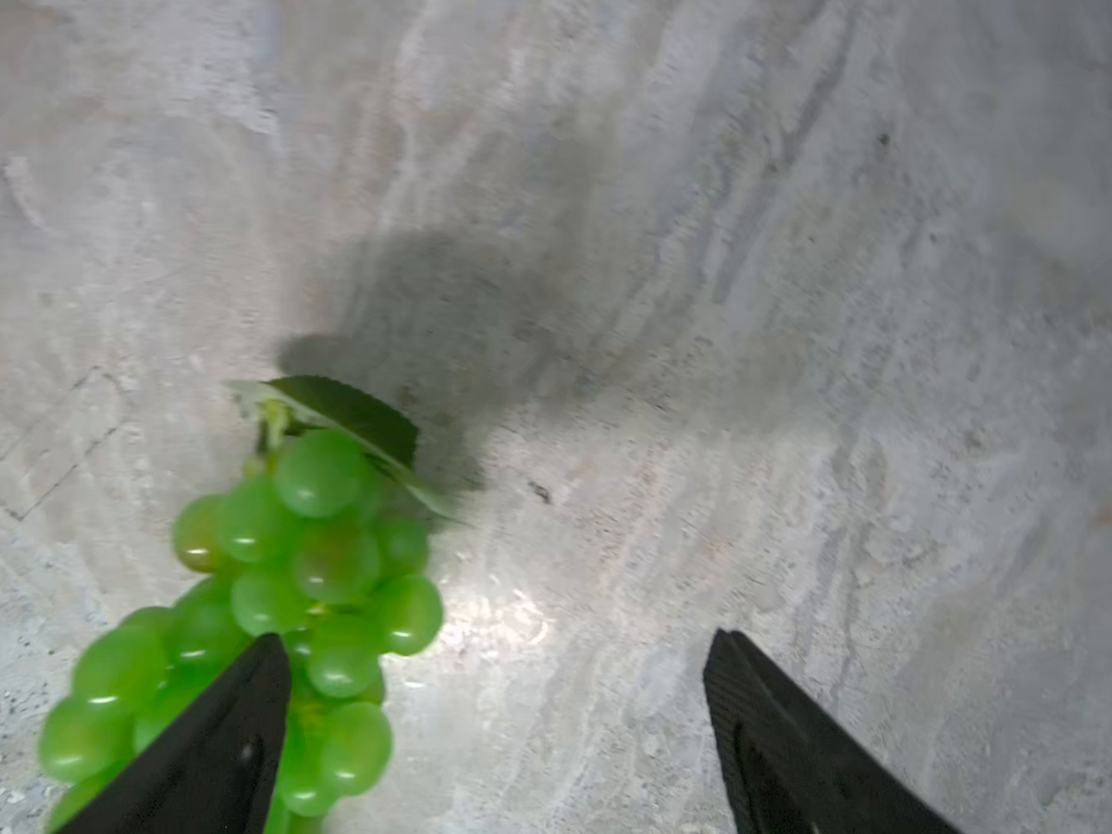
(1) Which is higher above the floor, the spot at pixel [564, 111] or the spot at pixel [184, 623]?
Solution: The spot at pixel [184, 623].
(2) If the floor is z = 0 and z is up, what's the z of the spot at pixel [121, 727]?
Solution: Approx. 5.6 centimetres.
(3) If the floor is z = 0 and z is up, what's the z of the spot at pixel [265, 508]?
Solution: Approx. 5.1 centimetres.
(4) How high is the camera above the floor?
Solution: Approx. 16.7 centimetres.
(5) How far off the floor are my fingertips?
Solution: Approx. 7.6 centimetres.
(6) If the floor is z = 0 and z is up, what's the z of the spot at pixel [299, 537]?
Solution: Approx. 5.1 centimetres.
